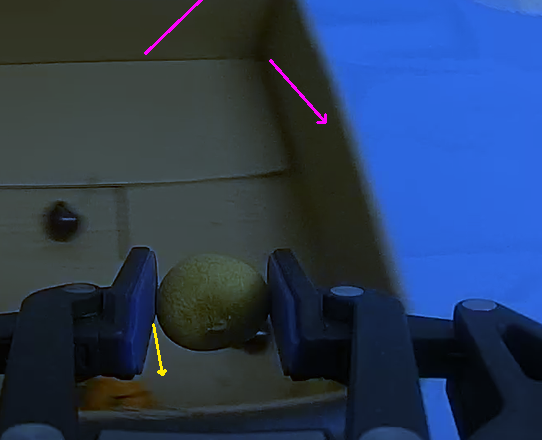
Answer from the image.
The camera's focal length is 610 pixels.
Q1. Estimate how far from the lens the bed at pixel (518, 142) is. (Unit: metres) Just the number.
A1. 0.549

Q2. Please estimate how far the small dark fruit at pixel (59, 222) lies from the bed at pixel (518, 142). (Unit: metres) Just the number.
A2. 0.417

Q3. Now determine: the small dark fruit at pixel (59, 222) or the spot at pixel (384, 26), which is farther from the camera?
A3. spot at pixel (384, 26)

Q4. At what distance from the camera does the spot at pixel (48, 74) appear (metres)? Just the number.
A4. 0.473

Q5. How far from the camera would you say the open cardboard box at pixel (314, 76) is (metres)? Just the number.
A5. 0.408

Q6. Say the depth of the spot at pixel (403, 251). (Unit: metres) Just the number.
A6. 0.469

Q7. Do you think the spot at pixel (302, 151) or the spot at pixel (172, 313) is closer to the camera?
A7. spot at pixel (172, 313)

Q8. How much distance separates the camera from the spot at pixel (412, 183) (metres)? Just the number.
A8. 0.507

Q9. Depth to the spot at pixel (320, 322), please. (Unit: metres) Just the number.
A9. 0.110

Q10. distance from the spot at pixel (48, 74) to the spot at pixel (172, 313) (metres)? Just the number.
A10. 0.401

